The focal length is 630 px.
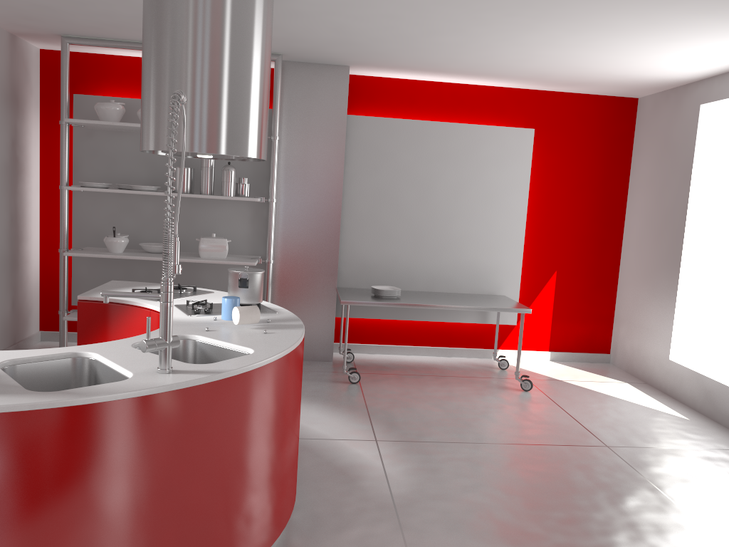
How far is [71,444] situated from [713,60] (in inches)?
184

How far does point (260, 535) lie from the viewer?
2.41 meters

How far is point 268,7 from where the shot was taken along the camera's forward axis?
3.17 meters

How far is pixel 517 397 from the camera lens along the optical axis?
5.01 meters

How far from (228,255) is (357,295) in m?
1.18

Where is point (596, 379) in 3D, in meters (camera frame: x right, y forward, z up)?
(2.09, 5.69, -0.95)

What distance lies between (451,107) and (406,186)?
928 millimetres

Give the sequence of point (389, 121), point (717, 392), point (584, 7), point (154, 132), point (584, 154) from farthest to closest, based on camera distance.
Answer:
1. point (584, 154)
2. point (389, 121)
3. point (717, 392)
4. point (584, 7)
5. point (154, 132)

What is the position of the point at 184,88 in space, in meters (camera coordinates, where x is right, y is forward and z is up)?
(-0.85, 2.97, 0.87)

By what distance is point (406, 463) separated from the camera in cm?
361

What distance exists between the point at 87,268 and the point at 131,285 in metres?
1.97

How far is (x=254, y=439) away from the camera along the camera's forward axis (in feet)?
7.51

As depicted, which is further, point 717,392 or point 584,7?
point 717,392

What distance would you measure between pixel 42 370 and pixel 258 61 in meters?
1.78

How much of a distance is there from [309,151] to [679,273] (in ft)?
10.7

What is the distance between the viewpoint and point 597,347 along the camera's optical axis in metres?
6.32

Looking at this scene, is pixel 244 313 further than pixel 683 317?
No

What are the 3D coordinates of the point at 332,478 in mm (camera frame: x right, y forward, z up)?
(-168, 3348, -1089)

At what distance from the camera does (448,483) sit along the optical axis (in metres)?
3.38

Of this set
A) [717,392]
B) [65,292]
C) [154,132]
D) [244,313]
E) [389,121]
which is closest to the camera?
[244,313]

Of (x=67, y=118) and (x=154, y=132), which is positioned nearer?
(x=154, y=132)

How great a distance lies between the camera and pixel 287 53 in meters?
5.09

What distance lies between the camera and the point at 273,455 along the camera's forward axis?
2.44 metres
